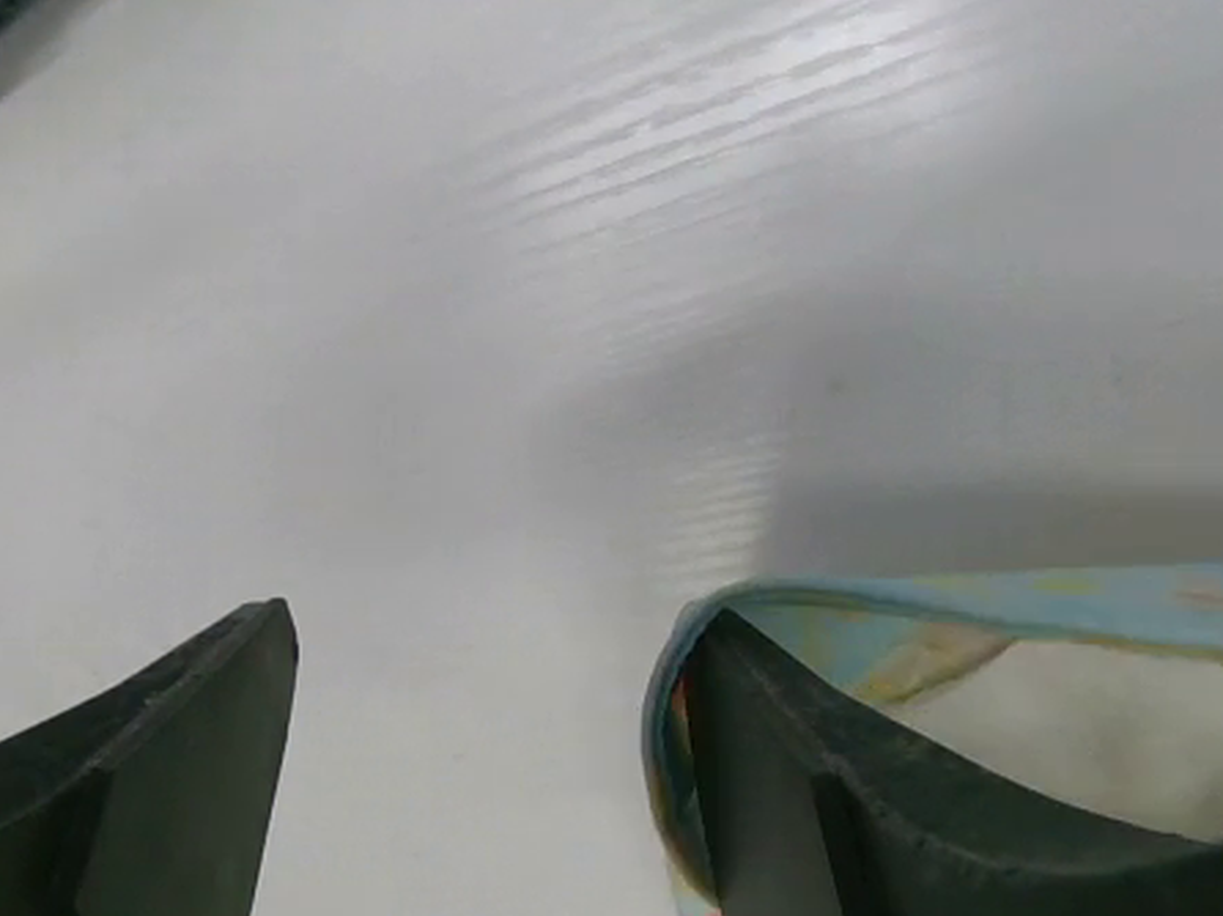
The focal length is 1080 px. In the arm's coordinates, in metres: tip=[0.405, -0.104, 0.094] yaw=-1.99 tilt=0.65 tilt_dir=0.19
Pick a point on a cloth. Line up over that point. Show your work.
Cloth: pixel (922, 648)
Spot straight below the gripper: (642, 466)
Error right in the image ≈ 0.056 m
Error up in the image ≈ -0.022 m
Image right, in the arm's axes = (cos(yaw), sin(yaw)) = (cos(-1.99), sin(-1.99)) = (-0.407, -0.913)
Image up, in the arm's axes = (-sin(yaw), cos(yaw)) = (0.913, -0.407)
Move = error right × image right + error up × image up = 0.056 × (-0.407, -0.913) + (-0.022) × (0.913, -0.407) = (-0.043, -0.042) m
New position = tip + move = (0.405, -0.104) + (-0.043, -0.042) = (0.362, -0.146) m
Length of the move = √((-0.043)² + (-0.042)²) = 0.060 m
Lined up already (within 0.02 m)? 0.060 ≥ 0.02, so no
